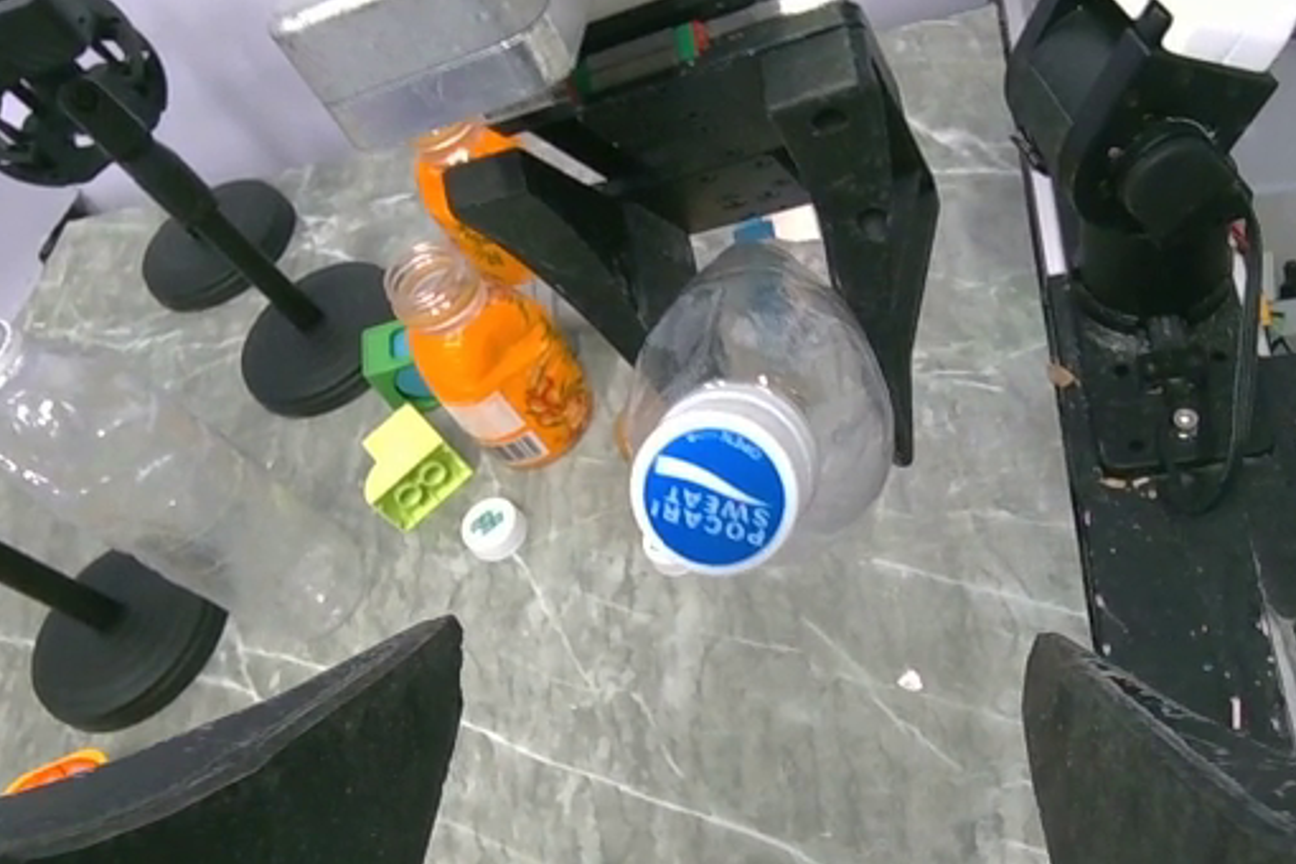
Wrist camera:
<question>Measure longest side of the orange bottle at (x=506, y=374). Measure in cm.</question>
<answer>I'd say 12.0 centimeters.</answer>
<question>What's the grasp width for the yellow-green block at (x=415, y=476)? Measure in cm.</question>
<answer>Just about 4.7 centimeters.</answer>
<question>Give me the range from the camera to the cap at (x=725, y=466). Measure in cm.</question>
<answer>The camera is 16.5 centimeters from the cap at (x=725, y=466).</answer>
